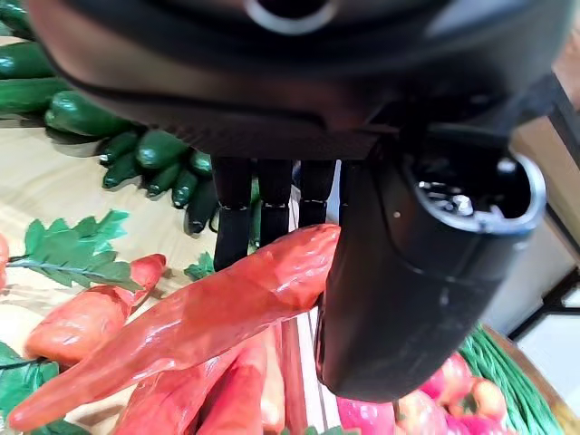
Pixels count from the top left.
- the point at <380, 322> depth (from camera): 7.4 centimetres
- the point at <189, 230> distance from lens: 38.7 centimetres
- the point at <319, 157> observed depth: 8.6 centimetres
- nearer item, the point at <5, 261> vs the point at <350, 358>: the point at <350, 358>
- real distance the point at <434, 217> to the point at <189, 230>: 38.2 centimetres
- the point at <243, 140> distance from lens: 7.3 centimetres
- the point at <434, 217> depth value: 5.4 centimetres
- measured distance the point at <350, 358> to the point at <319, 157>: 6.4 centimetres
